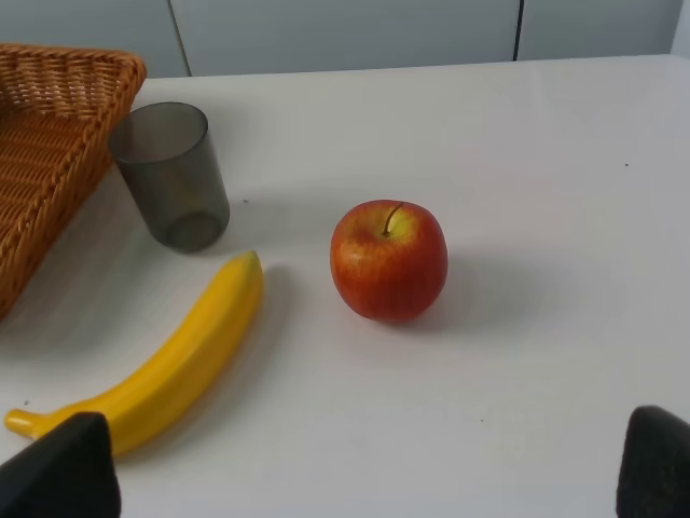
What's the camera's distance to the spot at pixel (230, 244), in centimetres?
51.3 cm
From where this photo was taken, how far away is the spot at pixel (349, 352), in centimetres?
43.9 cm
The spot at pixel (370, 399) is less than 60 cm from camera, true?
Yes
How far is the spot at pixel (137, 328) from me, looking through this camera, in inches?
18.3 in
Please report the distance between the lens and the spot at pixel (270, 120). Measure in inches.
24.2 in
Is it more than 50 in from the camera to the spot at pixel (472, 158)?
No
